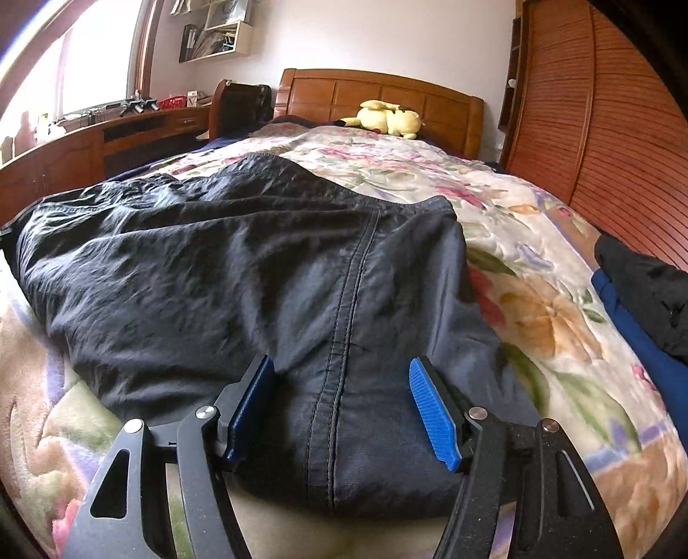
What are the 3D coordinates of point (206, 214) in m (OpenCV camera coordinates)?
(-0.119, -0.066, 0.206)

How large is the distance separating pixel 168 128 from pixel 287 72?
897 mm

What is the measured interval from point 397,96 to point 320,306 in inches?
70.62

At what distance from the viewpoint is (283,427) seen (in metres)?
0.100

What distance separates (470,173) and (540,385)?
3.222 ft

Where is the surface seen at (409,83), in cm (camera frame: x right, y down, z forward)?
(42.0, -134.7, 134.3)

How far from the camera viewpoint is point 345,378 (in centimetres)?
12.1

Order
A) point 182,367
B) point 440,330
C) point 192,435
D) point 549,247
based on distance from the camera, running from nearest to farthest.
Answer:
1. point 192,435
2. point 182,367
3. point 440,330
4. point 549,247

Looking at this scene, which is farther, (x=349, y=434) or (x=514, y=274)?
(x=514, y=274)

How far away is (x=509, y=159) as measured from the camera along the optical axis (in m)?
1.209

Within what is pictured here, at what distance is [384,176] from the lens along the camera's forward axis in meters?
0.629

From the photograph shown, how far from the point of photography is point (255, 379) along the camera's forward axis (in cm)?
9.7

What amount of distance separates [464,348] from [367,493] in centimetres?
9.0

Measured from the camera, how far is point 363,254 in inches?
7.59

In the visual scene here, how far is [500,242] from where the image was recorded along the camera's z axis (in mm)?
377

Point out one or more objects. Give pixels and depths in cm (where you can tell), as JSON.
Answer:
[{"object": "bed", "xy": [508, 241], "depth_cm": 38.9}, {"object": "headboard", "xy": [379, 99]}]

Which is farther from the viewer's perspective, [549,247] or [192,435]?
[549,247]

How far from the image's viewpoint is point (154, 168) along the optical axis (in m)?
0.530
